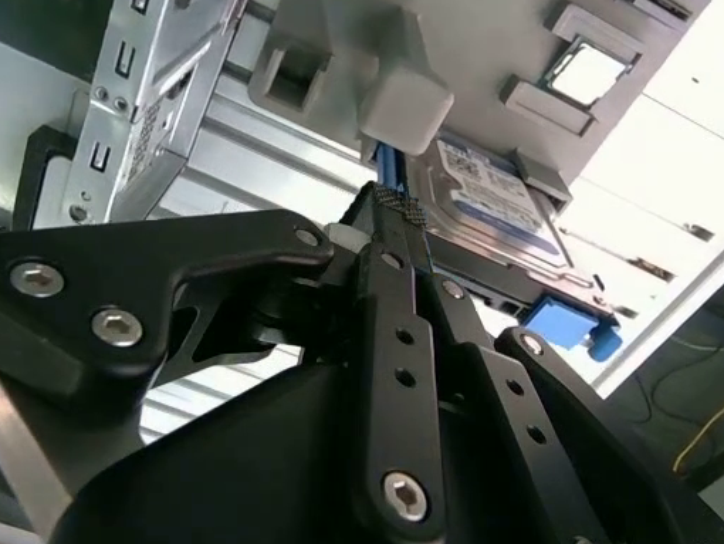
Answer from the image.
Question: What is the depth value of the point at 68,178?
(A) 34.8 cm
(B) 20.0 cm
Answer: B

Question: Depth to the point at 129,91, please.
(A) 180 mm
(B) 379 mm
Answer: A

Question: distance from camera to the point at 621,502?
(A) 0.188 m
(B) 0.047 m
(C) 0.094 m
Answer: C

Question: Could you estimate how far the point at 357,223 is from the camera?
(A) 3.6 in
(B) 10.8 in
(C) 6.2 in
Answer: C

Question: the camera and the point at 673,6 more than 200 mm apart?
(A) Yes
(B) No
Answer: A

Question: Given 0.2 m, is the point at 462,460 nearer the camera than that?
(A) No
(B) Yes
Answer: B

